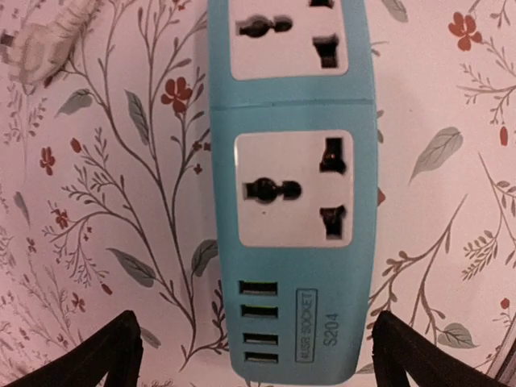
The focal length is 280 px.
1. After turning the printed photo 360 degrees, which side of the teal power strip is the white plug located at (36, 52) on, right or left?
left
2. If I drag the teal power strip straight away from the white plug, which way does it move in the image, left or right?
right
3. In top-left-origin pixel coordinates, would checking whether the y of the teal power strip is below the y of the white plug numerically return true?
no
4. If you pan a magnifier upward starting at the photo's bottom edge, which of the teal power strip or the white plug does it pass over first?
the teal power strip
